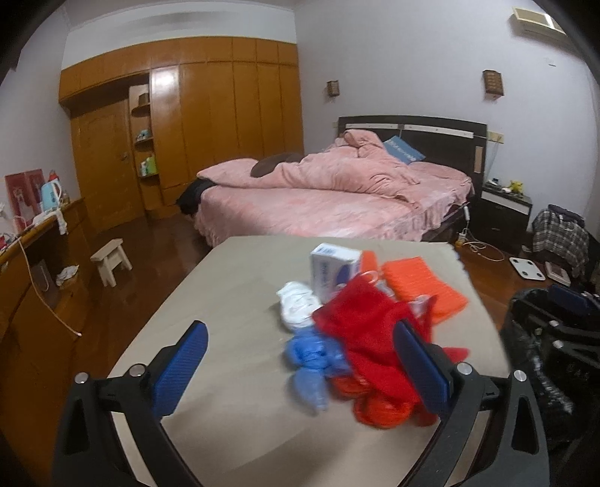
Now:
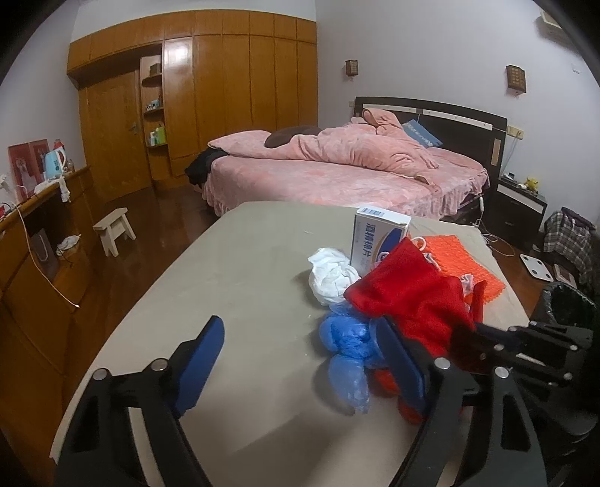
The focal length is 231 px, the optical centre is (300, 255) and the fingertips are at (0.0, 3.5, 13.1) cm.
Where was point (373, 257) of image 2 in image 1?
[331, 288]
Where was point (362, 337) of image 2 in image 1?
[320, 352]
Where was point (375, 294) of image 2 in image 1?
[333, 319]
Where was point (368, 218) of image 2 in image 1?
[320, 257]
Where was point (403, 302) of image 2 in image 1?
[356, 326]
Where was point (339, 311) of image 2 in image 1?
[302, 333]
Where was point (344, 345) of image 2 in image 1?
[305, 359]
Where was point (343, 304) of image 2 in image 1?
[306, 328]
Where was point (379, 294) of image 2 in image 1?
[336, 319]
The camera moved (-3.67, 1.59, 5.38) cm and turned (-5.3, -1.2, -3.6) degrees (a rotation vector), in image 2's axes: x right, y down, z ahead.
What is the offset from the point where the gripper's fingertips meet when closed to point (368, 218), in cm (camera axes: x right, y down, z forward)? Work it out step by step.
Match in image 1: (320, 257)
Lens distortion: small
Corrected for the turn = (320, 257) rotated by (5.3, 1.2, 3.6) degrees = (325, 237)
Shift in x = 325 - 368 = -43 px
Pixels from centre = 325 - 300 = 25 px
Depth = (focal length * move right - pixels from centre * move ahead) / shift = (231 * (-3.67) - 25 * 5.38) / (-43) = (-847.77 - 134.5) / (-43) = -982.27 / (-43) = 22.8 cm
Right of the camera ≈ 7.0 cm
Down from the camera ≈ -3.8 cm
From the fingertips = (right, down, depth) - fingertips = (7.0, -3.8, 22.8) - (0.0, 3.5, 13.1) = (7.0, -7.3, 9.7) cm
If I closed now, would that point be between the fingertips? no
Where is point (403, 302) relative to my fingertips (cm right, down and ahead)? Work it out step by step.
Match in image 1: (356, 326)
Lens distortion: too large to triangulate
Estimated depth ≈ 17.4 cm
Right of the camera ≈ 8.5 cm
Down from the camera ≈ 3.9 cm
From the fingertips = (right, down, depth) - fingertips = (8.5, 3.9, 17.4) - (0.0, 3.5, 13.1) = (8.5, 0.4, 4.3) cm
If I closed now, would that point be between the fingertips? no
